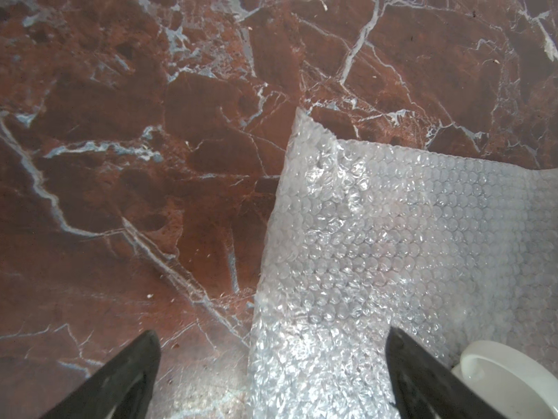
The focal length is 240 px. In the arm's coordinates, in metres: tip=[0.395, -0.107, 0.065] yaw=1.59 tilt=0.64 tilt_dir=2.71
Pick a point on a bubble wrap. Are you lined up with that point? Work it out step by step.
Bubble wrap: pixel (450, 248)
Spot straight below the gripper: (245, 303)
Error right in the image ≈ 0.176 m
Error up in the image ≈ 0.029 m
Image right, in the arm's axes = (cos(yaw), sin(yaw)) = (cos(1.59), sin(1.59)) = (-0.019, 1.000)
Image up, in the arm's axes = (-sin(yaw), cos(yaw)) = (-1.000, -0.019)
Move = error right × image right + error up × image up = 0.176 × (-0.019, 1.000) + 0.029 × (-1.000, -0.019) = (-0.032, 0.175) m
New position = tip + move = (0.395, -0.107) + (-0.032, 0.175) = (0.363, 0.068) m
Distance to move = √((-0.032)² + 0.175²) = 0.178 m
Lined up (within 0.02 m)? 0.178 ≥ 0.02, so no
